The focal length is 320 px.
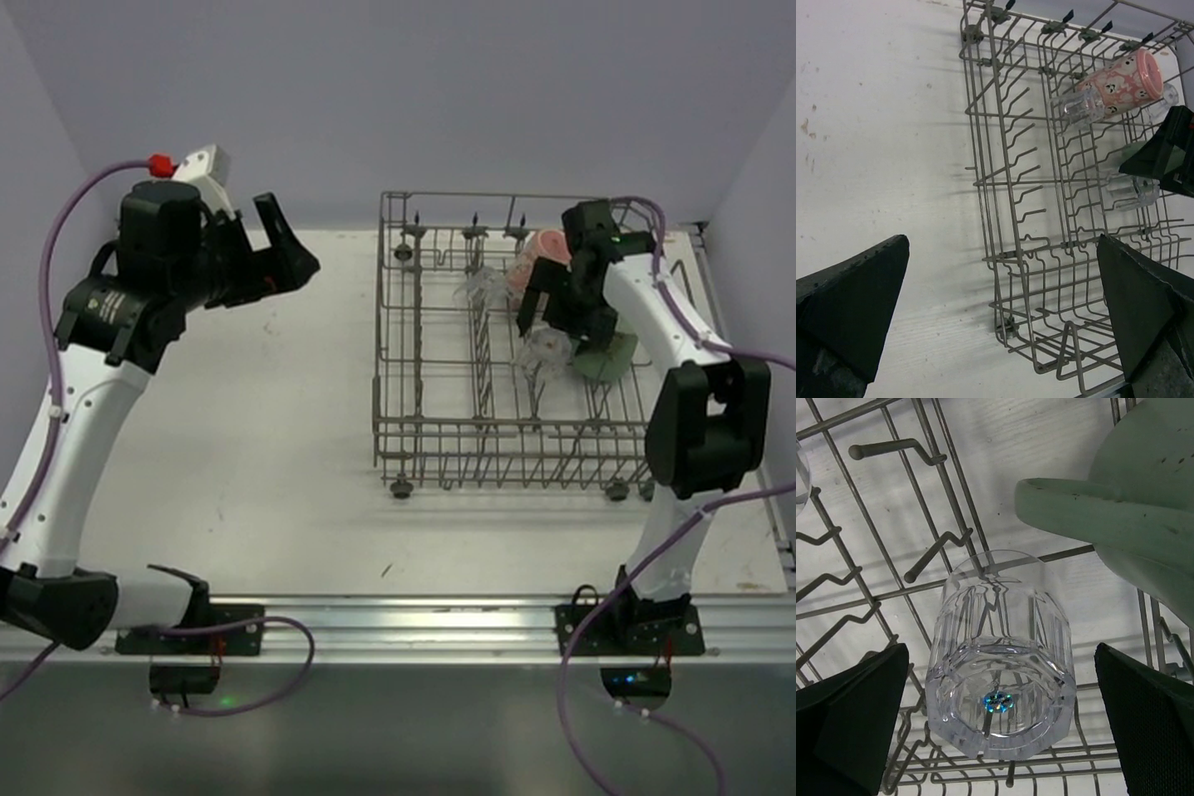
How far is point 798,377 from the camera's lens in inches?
3.22

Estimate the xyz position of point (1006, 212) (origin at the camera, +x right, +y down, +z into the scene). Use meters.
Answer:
(0.021, 0.023, 0.543)

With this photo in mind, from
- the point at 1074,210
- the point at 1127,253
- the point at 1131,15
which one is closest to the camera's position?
the point at 1127,253

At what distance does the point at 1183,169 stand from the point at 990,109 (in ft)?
1.043

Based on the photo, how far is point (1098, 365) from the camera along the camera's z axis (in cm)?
33.2

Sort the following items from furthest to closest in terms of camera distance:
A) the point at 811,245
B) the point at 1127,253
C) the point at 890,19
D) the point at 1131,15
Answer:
1. the point at 1131,15
2. the point at 890,19
3. the point at 811,245
4. the point at 1127,253

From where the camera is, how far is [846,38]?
0.479m

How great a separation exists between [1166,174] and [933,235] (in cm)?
34.9

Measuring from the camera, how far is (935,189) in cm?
50.0

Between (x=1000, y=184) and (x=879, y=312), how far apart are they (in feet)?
1.348

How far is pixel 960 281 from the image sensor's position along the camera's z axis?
495 mm

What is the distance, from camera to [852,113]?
0.468 m

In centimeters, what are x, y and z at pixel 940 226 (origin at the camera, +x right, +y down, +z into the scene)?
(-8.3, 4.2, 49.5)

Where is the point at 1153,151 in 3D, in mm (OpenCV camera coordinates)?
(220, -66, 435)

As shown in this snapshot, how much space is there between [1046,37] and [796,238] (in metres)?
0.521

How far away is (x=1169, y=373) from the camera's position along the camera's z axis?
0.275ft

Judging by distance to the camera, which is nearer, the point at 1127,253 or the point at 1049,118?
the point at 1127,253

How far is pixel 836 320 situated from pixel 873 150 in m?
0.411

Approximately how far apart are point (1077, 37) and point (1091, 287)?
483mm

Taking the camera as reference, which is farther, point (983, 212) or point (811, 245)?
point (983, 212)

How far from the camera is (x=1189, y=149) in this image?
0.411m

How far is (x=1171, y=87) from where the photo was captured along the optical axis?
611mm

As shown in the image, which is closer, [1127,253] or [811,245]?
[1127,253]
